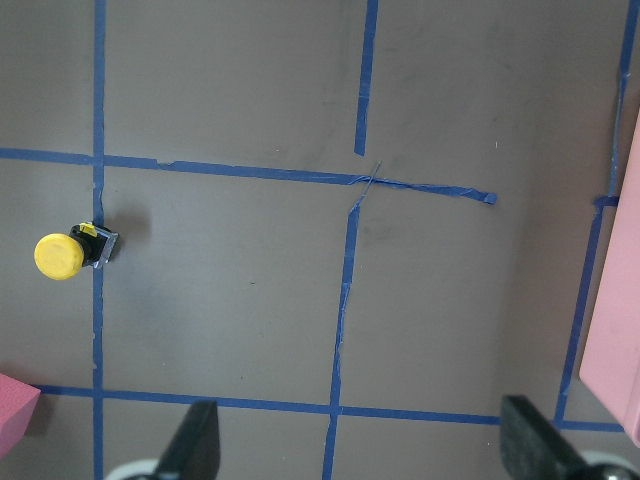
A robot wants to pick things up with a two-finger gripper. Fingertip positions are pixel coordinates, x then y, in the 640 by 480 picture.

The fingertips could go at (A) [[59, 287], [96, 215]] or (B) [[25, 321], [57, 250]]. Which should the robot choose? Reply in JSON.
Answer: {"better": "A", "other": "finger_hits_object"}

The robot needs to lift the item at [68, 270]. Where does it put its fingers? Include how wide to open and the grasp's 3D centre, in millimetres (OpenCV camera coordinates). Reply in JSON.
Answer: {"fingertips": [[60, 218], [90, 282]], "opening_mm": 60, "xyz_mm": [-212, 8, 401]}

